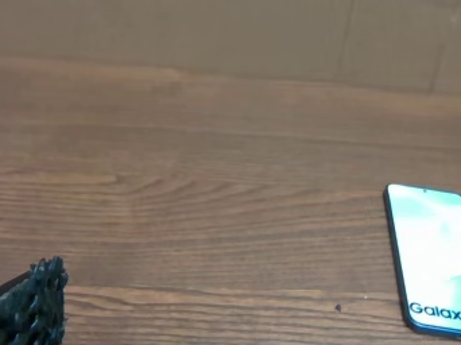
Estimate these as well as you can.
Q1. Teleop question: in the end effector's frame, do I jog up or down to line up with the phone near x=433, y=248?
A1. down

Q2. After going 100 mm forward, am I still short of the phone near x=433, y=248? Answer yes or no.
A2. yes

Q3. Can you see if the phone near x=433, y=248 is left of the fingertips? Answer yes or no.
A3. no

